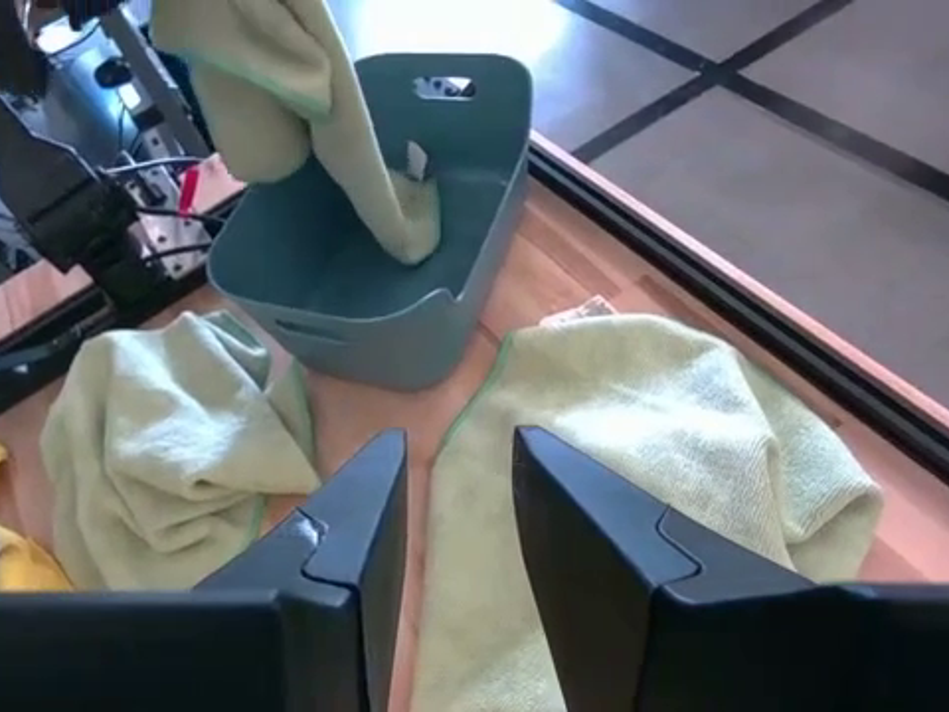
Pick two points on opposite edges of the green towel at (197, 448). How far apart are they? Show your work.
True span: about 21.7 cm
Opposite edges: (46, 470), (310, 433)
Apparent span = sqrt((310 - 46)^2 + (470 - 433)^2) = 267 px
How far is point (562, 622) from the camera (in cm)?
8.3
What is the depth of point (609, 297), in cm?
50.9
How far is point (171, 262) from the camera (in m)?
0.64
